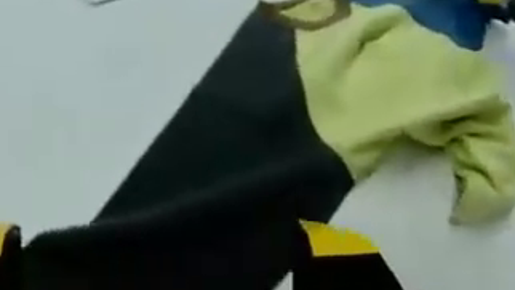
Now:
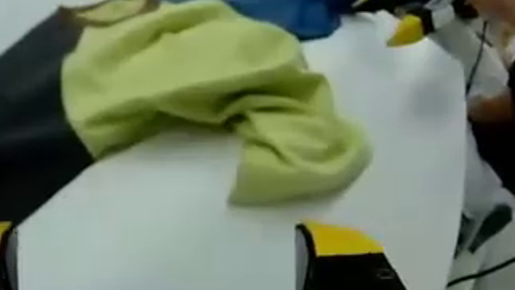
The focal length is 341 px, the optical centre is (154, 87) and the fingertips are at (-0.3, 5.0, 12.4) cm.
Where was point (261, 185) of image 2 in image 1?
[474, 207]
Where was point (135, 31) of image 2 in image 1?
[349, 39]
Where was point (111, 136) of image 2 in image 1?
[371, 163]
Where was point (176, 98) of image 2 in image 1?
[425, 125]
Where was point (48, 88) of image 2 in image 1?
[293, 104]
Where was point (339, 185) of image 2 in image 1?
[513, 203]
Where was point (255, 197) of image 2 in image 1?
[468, 218]
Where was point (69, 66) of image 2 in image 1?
[307, 78]
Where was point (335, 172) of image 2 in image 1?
[514, 193]
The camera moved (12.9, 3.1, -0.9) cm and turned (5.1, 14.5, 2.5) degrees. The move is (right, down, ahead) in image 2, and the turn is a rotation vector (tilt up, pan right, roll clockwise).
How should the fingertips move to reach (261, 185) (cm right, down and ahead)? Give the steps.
Match in image 1: (474, 207)
Lens distortion: too large to triangulate
Depth ≈ 20.9 cm
Right of the camera ≈ 7.1 cm
Down from the camera ≈ 6.4 cm
Offset = (right, down, depth) - fingertips = (7.1, 6.4, 20.9) - (-0.3, 5.0, 12.4) = (7.4, 1.4, 8.5) cm
Between the fingers? no
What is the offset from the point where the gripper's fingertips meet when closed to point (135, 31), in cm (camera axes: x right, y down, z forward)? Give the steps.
Match in image 1: (349, 39)
Lens distortion: too large to triangulate
Depth ≈ 34.0 cm
Right of the camera = (x - centre x) * depth / focal length = (135 - 154) * 34.0 / 341 = -1.9 cm
Down from the camera = (y - centre y) * depth / focal length = (31 - 87) * 34.0 / 341 = -5.6 cm
Offset = (right, down, depth) - fingertips = (-1.9, -5.6, 34.0) - (-0.3, 5.0, 12.4) = (-1.6, -10.6, 21.6) cm
Between the fingers? no
